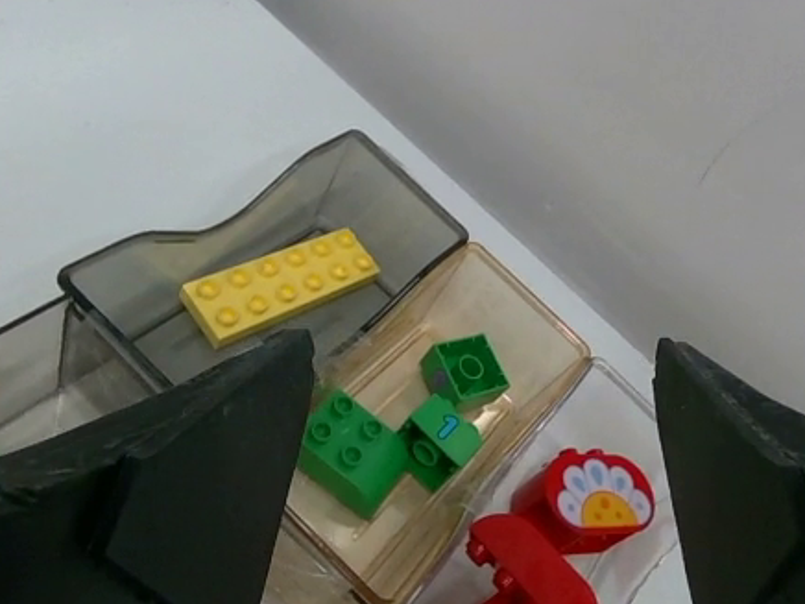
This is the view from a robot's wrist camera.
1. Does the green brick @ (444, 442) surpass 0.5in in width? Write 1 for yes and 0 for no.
1
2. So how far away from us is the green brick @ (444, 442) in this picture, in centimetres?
31.4
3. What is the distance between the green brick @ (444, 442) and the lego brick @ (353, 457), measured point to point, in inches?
1.5
